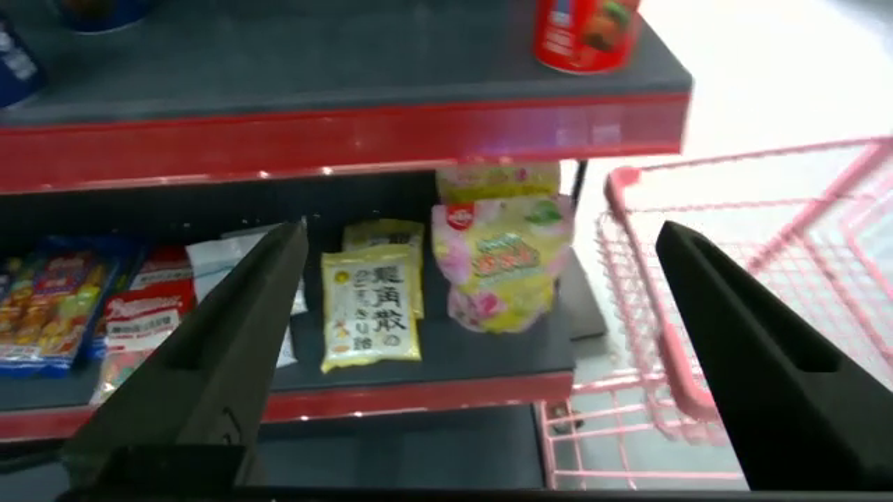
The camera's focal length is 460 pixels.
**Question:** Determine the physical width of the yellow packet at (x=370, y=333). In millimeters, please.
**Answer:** Approx. 128 millimeters.

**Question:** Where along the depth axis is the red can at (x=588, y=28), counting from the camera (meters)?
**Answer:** Approx. 0.286 meters.

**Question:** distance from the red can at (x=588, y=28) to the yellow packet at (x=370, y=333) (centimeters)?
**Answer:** Approx. 49.6 centimeters.

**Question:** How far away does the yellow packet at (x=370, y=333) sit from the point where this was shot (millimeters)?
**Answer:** Approx. 657 millimeters.

